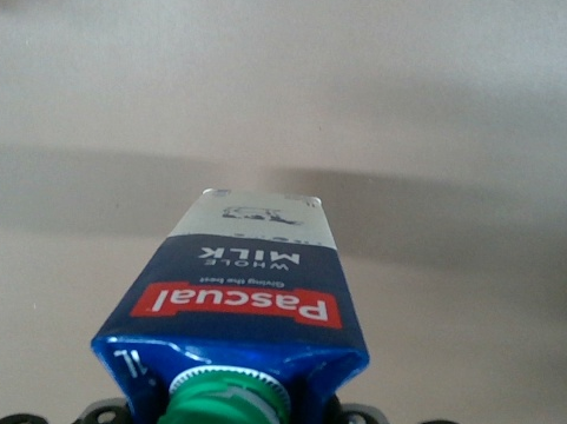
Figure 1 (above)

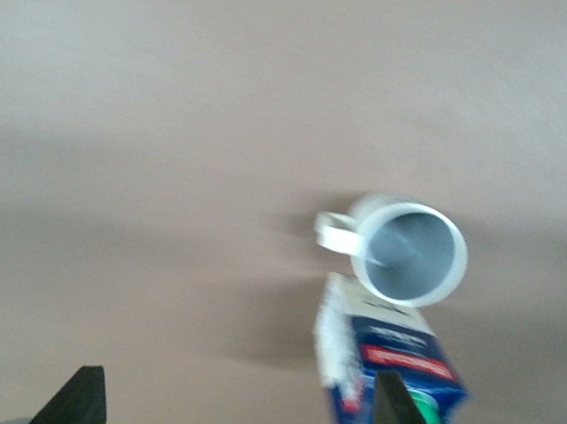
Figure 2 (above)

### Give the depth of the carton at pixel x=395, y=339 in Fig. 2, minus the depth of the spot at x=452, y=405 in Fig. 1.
-18.8 centimetres

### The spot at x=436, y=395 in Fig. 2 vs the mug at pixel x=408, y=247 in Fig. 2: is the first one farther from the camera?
no

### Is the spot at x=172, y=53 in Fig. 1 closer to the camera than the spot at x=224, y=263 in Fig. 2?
yes

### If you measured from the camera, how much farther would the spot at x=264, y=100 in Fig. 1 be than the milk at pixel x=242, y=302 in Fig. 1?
about 28.1 centimetres

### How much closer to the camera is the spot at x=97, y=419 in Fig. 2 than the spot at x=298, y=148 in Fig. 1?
27.6 centimetres

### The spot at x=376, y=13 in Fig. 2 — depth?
about 41.9 centimetres

